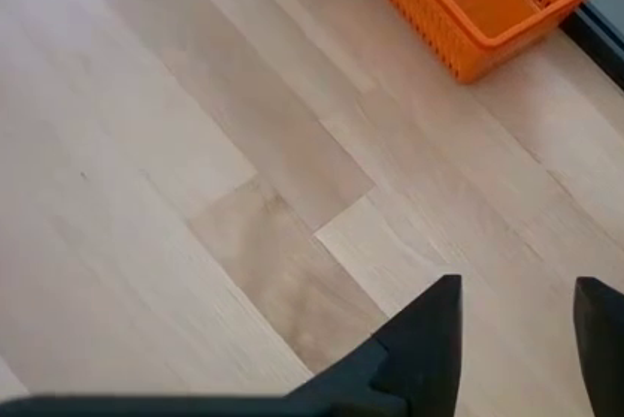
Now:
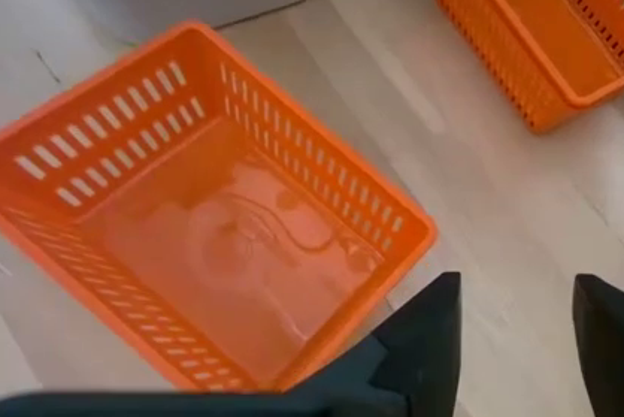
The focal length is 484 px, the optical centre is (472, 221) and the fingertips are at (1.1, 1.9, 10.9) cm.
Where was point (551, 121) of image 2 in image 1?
[473, 69]
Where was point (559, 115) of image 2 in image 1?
[478, 62]
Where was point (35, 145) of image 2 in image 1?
out of view
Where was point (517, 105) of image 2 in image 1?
[441, 57]
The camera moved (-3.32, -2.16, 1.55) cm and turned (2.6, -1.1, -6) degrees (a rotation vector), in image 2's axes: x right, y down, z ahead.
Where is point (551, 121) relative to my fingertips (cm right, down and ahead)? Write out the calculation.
Same point in image 1: (473, 69)
Lens distortion: small
With the camera's turn undone = (473, 69) rotated by (-2.6, 1.1, 6) degrees = (497, 94)
Shift in x = 497 - 551 = -54 px
Pixels from centre = 497 - 472 = 25 px
Depth = (focal length · move right - pixels from centre · move ahead) / shift = (484 · (-3.32) - 25 · 1.55) / (-54) = (-1606.88 - 38.75) / (-54) = -1645.63 / (-54) = 30.5 cm
Right of the camera = (x - centre x) · depth / focal length = (551 - 472) · 30.5 / 484 = 5.0 cm
Down from the camera = (y - centre y) · depth / focal length = (121 - 221) · 30.5 / 484 = -6.3 cm
From the fingertips = (right, down, depth) - fingertips = (5.0, -6.3, 30.5) - (1.1, 1.9, 10.9) = (3.9, -8.2, 19.6) cm
Between the fingers? no
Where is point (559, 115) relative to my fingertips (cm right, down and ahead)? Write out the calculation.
Same point in image 1: (478, 62)
Lens distortion: small
With the camera's turn undone = (478, 62) rotated by (-2.6, 1.1, 6) degrees = (502, 88)
Shift in x = 502 - 559 = -57 px
Pixels from centre = 502 - 472 = 30 px
Depth = (focal length · move right - pixels from centre · move ahead) / shift = (484 · (-3.32) - 30 · 1.55) / (-57) = (-1606.88 - 46.5) / (-57) = -1653.38 / (-57) = 29.0 cm
Right of the camera = (x - centre x) · depth / focal length = (559 - 472) · 29.0 / 484 = 5.2 cm
Down from the camera = (y - centre y) · depth / focal length = (115 - 221) · 29.0 / 484 = -6.4 cm
From the fingertips = (right, down, depth) - fingertips = (5.2, -6.4, 29.0) - (1.1, 1.9, 10.9) = (4.1, -8.3, 18.1) cm
Between the fingers? no
